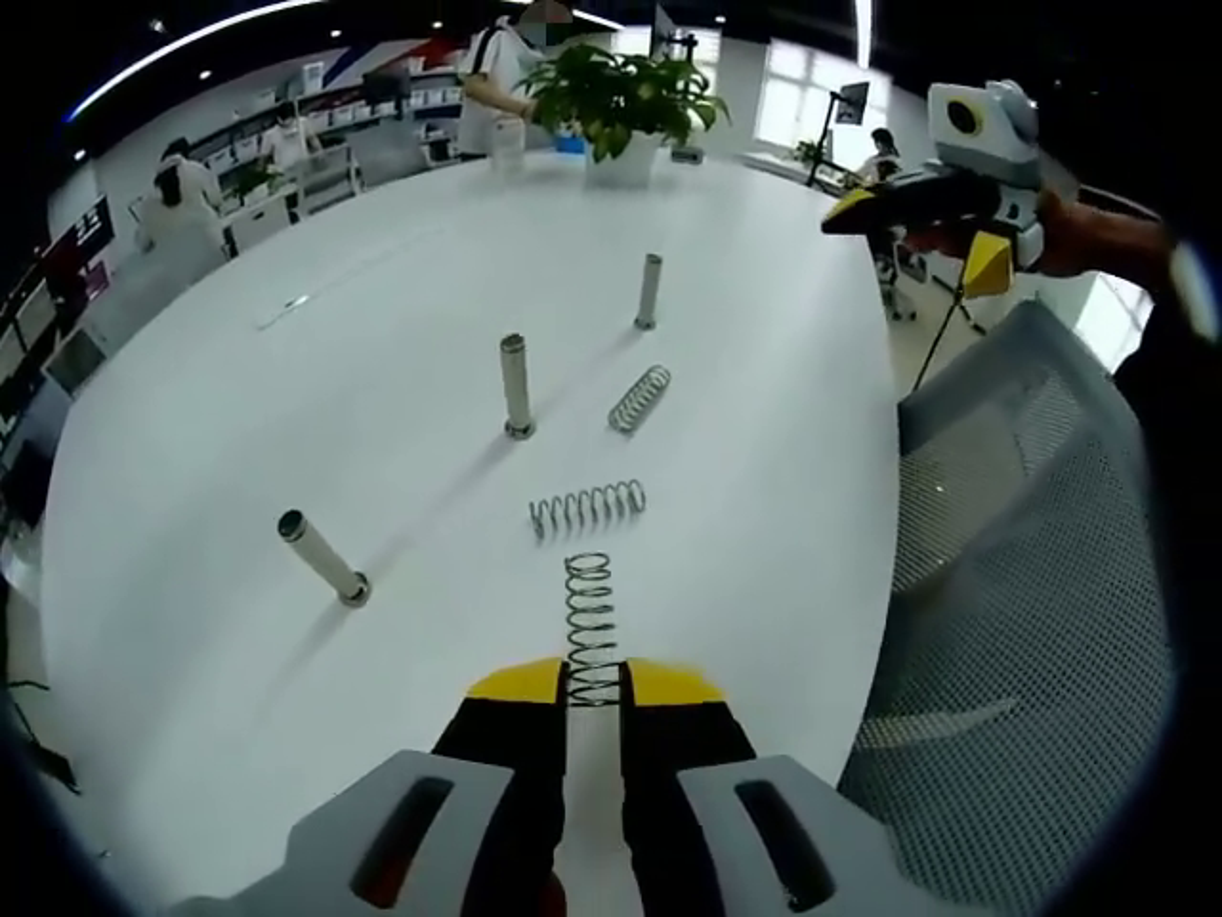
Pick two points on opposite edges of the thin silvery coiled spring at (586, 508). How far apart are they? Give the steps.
Real size ~ 5.6 cm
Edge pixels: (531, 522), (644, 494)
Apparent size = sqrt((644 - 531)**2 + (522 - 494)**2) = 116 px
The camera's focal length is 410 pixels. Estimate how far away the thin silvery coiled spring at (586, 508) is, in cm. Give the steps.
Depth = focal length * real size / apparent size = 410 * 5.6 / 116 = 19.8 cm
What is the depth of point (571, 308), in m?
0.30
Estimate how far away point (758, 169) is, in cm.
230.3
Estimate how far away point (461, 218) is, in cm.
47.9
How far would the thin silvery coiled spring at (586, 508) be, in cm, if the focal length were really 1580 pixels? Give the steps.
Depth = focal length * real size / apparent size = 1580 * 5.6 / 116 = 76.3 cm
